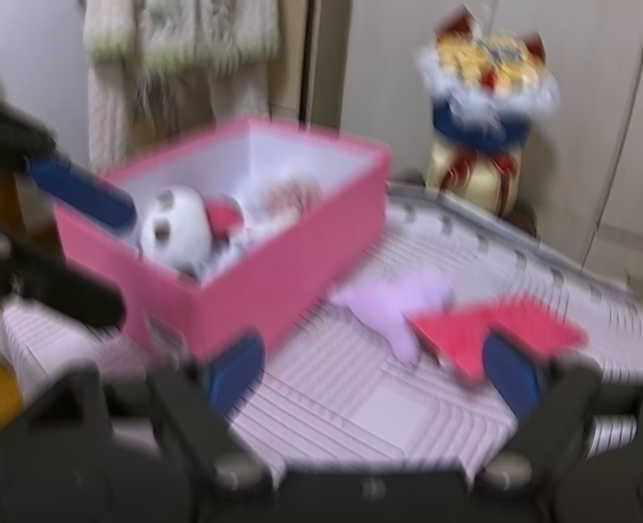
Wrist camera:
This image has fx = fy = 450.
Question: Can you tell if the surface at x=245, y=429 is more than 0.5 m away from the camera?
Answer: no

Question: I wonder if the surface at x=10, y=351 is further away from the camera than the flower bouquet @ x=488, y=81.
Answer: no

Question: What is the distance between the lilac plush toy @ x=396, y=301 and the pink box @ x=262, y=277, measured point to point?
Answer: 0.131 m

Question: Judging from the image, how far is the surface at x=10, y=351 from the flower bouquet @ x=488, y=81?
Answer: 0.794 m

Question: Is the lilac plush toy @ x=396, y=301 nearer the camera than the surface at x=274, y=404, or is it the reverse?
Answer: the surface at x=274, y=404

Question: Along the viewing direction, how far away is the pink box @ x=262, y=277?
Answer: 0.328 m

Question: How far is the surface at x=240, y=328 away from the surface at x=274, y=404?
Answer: 0.066 m

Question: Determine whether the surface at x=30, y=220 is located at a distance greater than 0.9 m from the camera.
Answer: yes

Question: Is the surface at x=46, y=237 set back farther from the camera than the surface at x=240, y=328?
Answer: yes

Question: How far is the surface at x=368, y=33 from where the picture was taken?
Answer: 1.020 m

